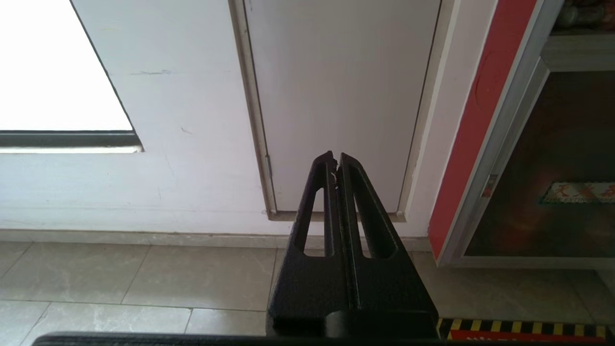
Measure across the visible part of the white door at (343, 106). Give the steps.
Real span ≈ 50.5 cm
Edge pixels: (259, 106), (418, 106)
Apparent span = 418 - 259 = 159 px
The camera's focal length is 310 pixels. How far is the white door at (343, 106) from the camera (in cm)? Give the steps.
Depth = focal length × real span / apparent span = 310 × 50.5 / 159 = 98.5 cm
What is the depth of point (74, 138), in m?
1.17
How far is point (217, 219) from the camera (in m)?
1.35
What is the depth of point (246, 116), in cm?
100.9
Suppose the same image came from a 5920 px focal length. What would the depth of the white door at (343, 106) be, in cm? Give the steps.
Depth = focal length × real span / apparent span = 5920 × 50.5 / 159 = 1880.3 cm
